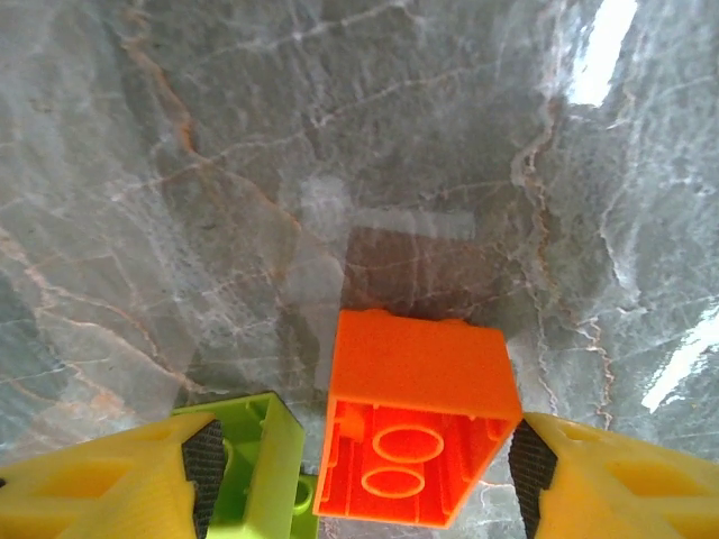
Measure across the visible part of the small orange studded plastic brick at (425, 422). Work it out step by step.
True span ≈ 3.1 cm
Edge pixels: (328, 409), (512, 434)
Span in the image = sqrt((512 - 328)^2 + (434 - 409)^2) = 186 px
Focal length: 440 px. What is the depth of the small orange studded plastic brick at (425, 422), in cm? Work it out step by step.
Distance from the camera = focal length * true span / span in the image = 440 * 3.1 / 186 = 7.3 cm
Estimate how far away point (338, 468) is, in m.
0.10
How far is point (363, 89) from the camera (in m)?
0.06
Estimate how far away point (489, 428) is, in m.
0.07
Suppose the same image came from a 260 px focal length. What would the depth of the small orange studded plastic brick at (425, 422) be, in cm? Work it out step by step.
Distance from the camera = focal length * true span / span in the image = 260 * 3.1 / 186 = 4.3 cm
